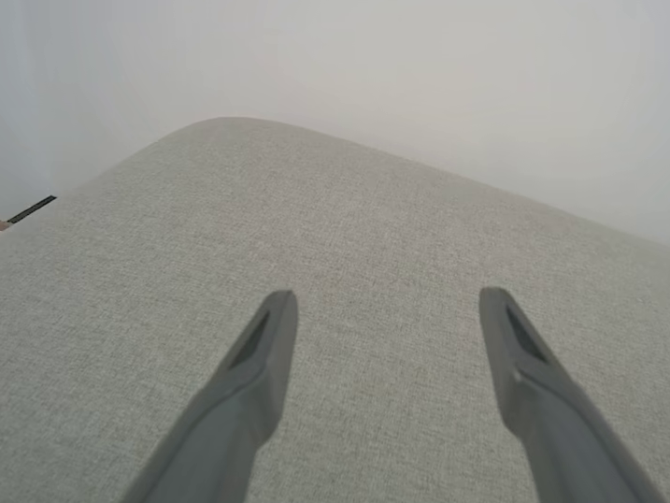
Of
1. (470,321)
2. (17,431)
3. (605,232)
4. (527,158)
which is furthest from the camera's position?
(527,158)

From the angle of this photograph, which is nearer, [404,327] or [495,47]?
[404,327]

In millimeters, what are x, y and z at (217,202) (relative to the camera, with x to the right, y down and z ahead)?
(-91, -39, 372)

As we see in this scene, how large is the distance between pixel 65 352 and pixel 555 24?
0.579m

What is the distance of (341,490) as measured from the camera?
0.722 ft

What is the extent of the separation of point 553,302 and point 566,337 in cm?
3.4

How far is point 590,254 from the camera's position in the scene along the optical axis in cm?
38.7

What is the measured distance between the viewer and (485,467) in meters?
0.232

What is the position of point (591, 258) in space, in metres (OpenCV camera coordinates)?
(0.225, 0.007, 0.382)

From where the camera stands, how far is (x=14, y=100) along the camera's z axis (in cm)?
79.8

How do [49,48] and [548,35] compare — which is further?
[49,48]

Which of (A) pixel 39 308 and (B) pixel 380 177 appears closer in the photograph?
(A) pixel 39 308

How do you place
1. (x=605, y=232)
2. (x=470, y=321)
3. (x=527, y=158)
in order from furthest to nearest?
(x=527, y=158) > (x=605, y=232) > (x=470, y=321)

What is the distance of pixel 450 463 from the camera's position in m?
0.232

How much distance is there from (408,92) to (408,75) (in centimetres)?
2.3

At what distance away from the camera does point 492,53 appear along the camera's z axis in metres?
0.551

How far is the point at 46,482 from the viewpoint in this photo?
0.207 metres

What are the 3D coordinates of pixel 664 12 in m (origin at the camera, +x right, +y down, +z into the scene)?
(0.382, -0.279, 0.470)

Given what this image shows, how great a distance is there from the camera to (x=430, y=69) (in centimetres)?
58.2

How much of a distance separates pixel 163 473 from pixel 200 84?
70.5cm

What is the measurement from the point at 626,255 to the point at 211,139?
0.418m

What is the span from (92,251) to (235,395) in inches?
10.67

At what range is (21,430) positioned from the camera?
0.220 metres
